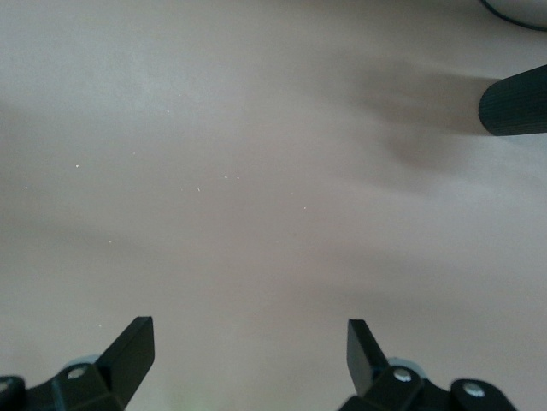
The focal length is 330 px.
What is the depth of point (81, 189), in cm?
58.9
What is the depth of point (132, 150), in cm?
57.9
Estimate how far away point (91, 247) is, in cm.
60.7
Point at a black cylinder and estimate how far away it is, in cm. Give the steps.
Position in the image: (514, 103)
Edge pixels: (512, 76), (512, 134)
Size in pixels = 134 - 76 = 58 px
Actual size ≈ 8.6 cm
Distance = focal length × actual size / size in pixels = 330 × 8.6 / 58 = 48.9 cm
